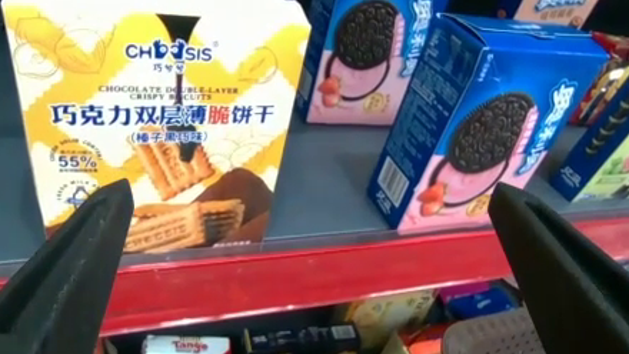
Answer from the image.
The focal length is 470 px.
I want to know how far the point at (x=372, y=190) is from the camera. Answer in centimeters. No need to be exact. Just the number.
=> 35
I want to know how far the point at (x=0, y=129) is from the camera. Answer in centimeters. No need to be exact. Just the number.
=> 32
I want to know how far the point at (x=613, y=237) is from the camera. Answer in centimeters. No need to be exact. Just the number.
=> 41
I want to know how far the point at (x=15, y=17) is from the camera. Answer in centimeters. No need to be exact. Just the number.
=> 16
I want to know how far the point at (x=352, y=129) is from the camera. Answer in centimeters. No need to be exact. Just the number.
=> 43
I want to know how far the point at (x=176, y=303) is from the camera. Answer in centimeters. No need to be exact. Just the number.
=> 27
